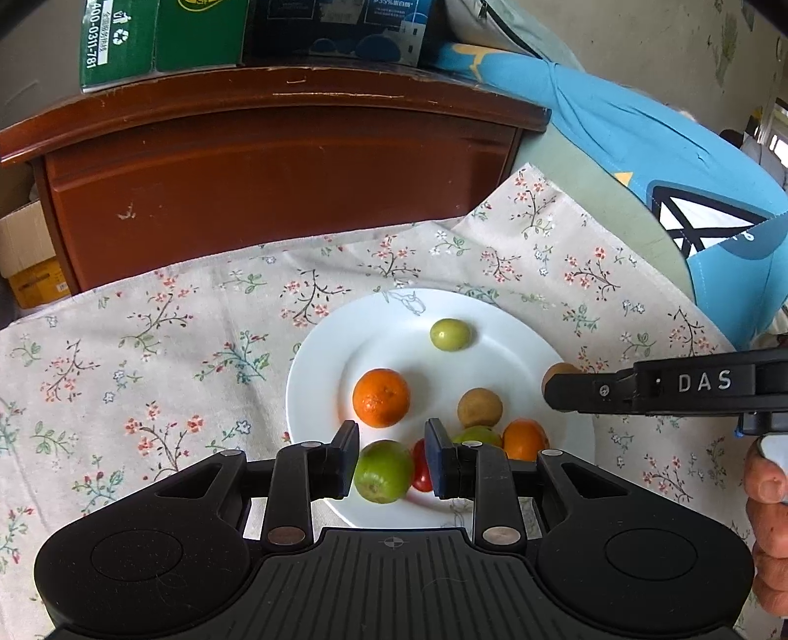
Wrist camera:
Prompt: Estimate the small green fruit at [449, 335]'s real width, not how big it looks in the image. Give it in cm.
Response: About 2.3 centimetres.

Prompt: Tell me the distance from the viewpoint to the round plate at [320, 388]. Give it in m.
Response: About 0.213 metres.

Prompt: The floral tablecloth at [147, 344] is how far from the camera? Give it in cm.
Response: About 21.5 centimetres.

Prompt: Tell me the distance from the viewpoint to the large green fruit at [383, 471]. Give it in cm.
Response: About 15.9 centimetres.

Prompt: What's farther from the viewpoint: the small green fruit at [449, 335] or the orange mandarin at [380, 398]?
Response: The small green fruit.

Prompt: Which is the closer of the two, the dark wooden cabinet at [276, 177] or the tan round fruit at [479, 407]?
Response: The tan round fruit.

